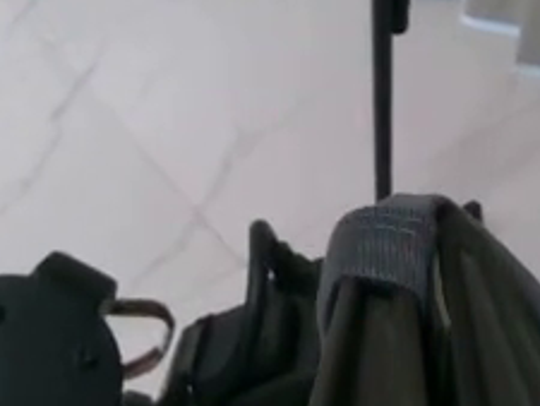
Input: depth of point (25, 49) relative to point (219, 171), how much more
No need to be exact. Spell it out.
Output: one foot
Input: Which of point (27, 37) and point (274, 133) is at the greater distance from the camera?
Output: point (27, 37)
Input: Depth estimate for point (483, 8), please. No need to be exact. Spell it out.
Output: five feet
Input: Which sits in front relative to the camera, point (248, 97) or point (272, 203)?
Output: point (272, 203)
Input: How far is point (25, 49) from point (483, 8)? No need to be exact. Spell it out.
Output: three feet
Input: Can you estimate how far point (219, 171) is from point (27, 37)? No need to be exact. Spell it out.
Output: two feet
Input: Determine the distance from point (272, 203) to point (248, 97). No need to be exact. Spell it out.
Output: one foot
